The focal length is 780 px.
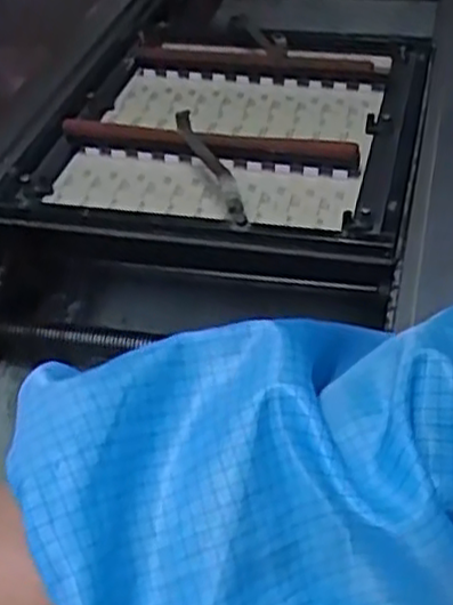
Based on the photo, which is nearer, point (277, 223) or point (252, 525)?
point (252, 525)

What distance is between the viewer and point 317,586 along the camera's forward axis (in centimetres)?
25.4

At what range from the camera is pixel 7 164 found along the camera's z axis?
0.551m

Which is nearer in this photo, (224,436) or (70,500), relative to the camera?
(70,500)

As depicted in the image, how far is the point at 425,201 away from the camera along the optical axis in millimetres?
474

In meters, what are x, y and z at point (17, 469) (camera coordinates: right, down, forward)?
(-0.063, 0.051, 0.232)

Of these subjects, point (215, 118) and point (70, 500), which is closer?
point (70, 500)

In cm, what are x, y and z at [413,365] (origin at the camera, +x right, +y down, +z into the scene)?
(6.5, 2.2, 26.5)

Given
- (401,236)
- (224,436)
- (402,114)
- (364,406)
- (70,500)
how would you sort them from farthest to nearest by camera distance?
(402,114) → (401,236) → (364,406) → (224,436) → (70,500)

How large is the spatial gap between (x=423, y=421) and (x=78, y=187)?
349 mm

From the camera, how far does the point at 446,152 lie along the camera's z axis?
514 millimetres

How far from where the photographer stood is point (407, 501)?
9.44 inches

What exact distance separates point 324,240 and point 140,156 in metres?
0.162

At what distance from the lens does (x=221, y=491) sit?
0.242 m

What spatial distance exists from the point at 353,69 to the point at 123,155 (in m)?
0.185

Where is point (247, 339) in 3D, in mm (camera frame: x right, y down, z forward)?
(7, 13, 270)

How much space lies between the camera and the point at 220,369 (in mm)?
267

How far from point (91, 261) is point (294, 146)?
18.9 cm

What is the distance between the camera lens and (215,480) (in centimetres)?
24.4

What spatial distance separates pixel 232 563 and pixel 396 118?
1.337 ft

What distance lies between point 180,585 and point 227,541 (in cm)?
2.0

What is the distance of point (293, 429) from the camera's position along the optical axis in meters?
0.250

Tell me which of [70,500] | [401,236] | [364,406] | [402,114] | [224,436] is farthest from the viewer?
[402,114]
